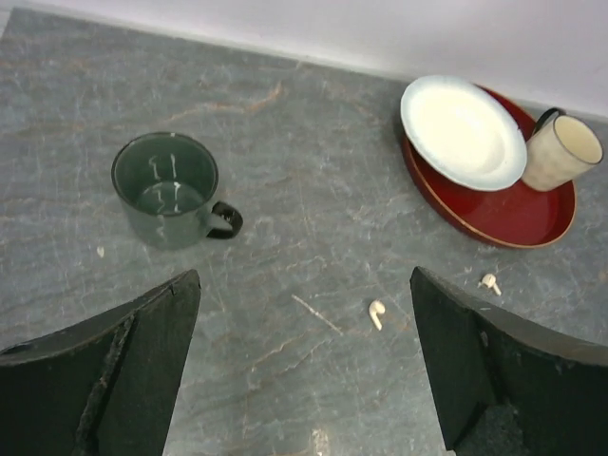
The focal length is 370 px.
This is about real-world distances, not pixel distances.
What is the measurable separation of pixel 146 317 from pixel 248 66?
1.665ft

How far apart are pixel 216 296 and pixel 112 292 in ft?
0.323

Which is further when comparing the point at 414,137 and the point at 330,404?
the point at 414,137

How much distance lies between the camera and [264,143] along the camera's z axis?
0.484m

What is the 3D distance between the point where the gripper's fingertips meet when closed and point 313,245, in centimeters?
29.2

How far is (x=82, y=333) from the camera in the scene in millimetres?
83

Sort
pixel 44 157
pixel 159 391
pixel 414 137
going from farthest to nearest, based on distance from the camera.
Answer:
pixel 414 137
pixel 44 157
pixel 159 391

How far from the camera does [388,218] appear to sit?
0.490m

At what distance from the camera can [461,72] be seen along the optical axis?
25.80 inches

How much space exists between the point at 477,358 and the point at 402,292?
0.367 m

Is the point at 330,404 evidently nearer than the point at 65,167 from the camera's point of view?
Yes

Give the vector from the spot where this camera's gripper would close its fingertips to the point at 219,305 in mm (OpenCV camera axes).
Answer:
(-90, 59, 233)

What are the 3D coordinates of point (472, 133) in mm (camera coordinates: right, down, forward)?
(253, -149, 573)

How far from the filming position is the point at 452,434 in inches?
4.23

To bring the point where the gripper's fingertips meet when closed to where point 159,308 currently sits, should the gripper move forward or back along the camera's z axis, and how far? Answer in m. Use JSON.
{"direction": "back", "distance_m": 0.040}

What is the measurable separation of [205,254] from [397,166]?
0.973ft

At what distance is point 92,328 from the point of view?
8.7cm

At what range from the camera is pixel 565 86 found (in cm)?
70.4

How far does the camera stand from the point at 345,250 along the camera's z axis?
17.75 inches

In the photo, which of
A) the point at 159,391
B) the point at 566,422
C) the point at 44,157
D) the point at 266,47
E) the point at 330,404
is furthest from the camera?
the point at 266,47

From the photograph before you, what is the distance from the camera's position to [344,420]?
1.207 ft

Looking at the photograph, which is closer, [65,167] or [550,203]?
[65,167]

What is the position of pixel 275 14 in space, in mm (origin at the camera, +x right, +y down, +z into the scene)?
(-50, -311, 533)

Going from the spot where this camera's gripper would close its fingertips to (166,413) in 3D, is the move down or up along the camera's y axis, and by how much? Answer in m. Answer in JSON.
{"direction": "down", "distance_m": 0.039}

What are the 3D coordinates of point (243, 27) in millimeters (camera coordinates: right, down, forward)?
(-97, -299, 545)

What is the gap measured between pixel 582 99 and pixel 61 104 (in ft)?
2.943

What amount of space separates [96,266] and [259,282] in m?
0.163
